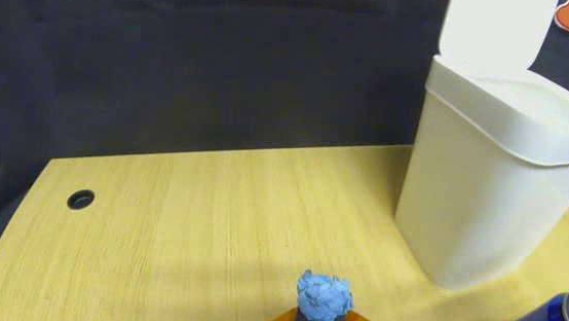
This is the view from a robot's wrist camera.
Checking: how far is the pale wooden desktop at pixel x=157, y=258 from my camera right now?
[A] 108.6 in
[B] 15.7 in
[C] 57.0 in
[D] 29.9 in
[B]

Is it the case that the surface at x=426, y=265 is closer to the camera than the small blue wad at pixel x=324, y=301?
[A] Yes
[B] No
[B]

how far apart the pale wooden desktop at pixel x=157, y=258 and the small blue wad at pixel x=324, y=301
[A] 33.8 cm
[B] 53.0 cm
[A]

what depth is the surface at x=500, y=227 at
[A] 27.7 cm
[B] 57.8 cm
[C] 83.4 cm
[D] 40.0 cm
[A]

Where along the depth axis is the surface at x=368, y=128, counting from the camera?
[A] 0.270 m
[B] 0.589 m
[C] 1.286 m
[B]

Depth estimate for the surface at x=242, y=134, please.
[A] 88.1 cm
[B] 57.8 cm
[B]

